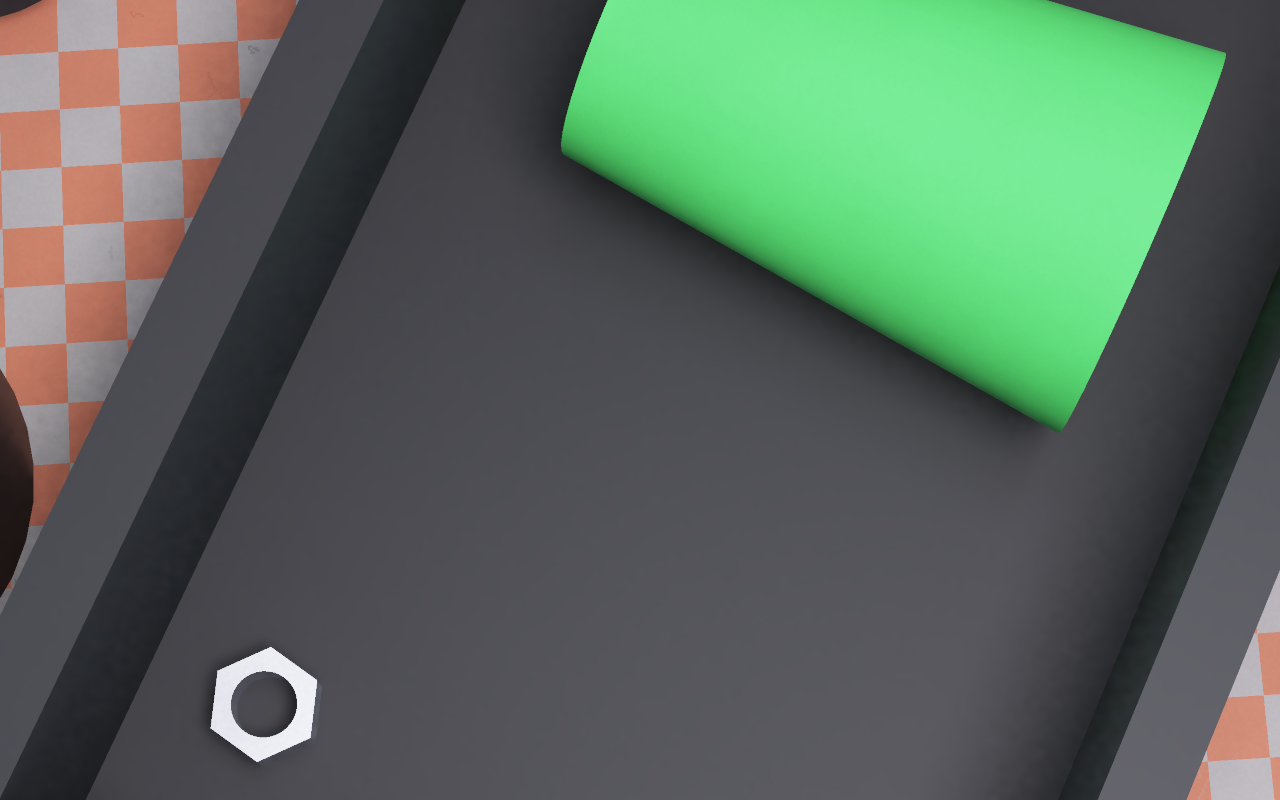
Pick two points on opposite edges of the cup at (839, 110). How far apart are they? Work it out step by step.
Actual size ≈ 10.8 cm
Edge pixels: (605, 8), (1149, 246)
Size in pixels = √((1149 - 605)² + (246 - 8)²) = 594 px
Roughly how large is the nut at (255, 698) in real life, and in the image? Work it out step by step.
Actual size ≈ 2.3 cm
Edge pixels: (218, 671), (315, 742)
Size in pixels = √((315 - 218)² + (742 - 671)²) = 120 px
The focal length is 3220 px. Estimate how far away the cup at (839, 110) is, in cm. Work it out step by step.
Depth = focal length · actual size / size in pixels = 3220 · 10.8 / 594 = 58.5 cm
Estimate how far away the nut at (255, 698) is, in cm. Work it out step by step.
Depth = focal length · actual size / size in pixels = 3220 · 2.3 / 120 = 61.7 cm
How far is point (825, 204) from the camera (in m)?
0.584
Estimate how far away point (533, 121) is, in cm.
65.2
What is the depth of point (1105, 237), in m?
0.570
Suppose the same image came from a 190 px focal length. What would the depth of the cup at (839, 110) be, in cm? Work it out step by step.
Depth = focal length · actual size / size in pixels = 190 · 10.8 / 594 = 3.5 cm
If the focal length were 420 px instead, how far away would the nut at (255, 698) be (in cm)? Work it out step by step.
Depth = focal length · actual size / size in pixels = 420 · 2.3 / 120 = 8.0 cm
